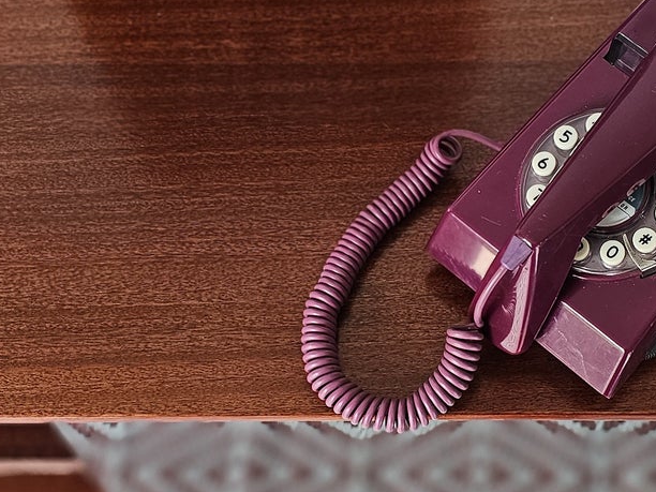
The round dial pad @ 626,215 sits 85 cm from the camera.
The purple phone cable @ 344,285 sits 87 cm from the camera.
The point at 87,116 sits 93 cm from the camera.
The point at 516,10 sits 95 cm from the camera.
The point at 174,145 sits 92 cm from the camera.
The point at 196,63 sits 94 cm from the camera.
